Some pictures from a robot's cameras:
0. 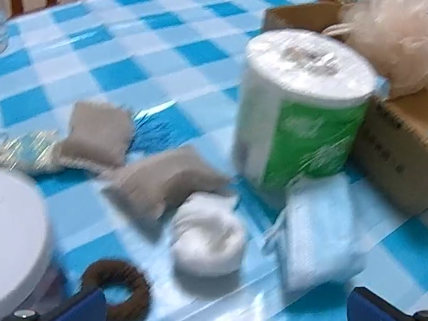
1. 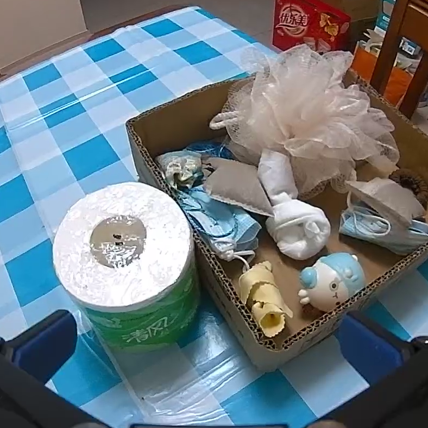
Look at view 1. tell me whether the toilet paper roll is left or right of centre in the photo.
left
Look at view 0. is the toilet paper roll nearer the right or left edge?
right
